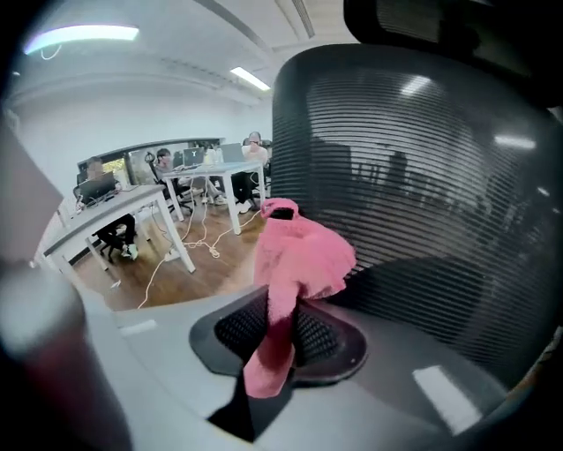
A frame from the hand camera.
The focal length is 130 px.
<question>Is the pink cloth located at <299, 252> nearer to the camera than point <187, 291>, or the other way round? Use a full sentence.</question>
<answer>Comparing how far point <187, 291> and the pink cloth located at <299, 252> are from the camera, the nearer is the pink cloth located at <299, 252>.</answer>
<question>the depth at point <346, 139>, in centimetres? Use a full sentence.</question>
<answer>Point <346, 139> lies at roughly 8.9 cm from the camera.</answer>
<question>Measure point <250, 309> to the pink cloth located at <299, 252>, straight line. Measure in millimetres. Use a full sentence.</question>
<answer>The 3D distance between point <250, 309> and the pink cloth located at <299, 252> comes to 52 mm.</answer>
